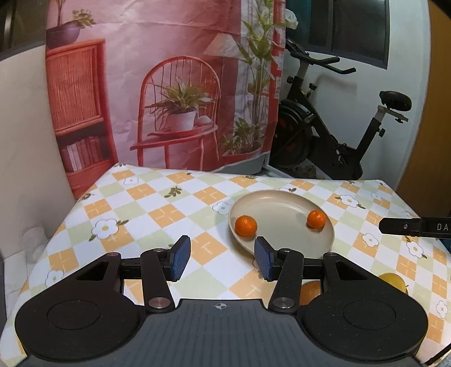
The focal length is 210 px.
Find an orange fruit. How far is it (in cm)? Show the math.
Position in the image: (245, 224)
Endpoints: (234, 226), (257, 226)
Size in pixels = 257 - 234 = 23 px
Actual size ~ 3.7 cm
Depth = focal length * actual size / size in pixels = 210 * 3.7 / 23 = 33.8 cm
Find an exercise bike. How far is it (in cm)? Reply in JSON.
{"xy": [295, 143], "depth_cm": 137.8}
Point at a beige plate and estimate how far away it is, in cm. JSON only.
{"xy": [281, 213], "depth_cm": 40.9}
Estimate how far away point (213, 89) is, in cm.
90.9
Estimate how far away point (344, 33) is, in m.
1.066
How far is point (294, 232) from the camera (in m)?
0.368
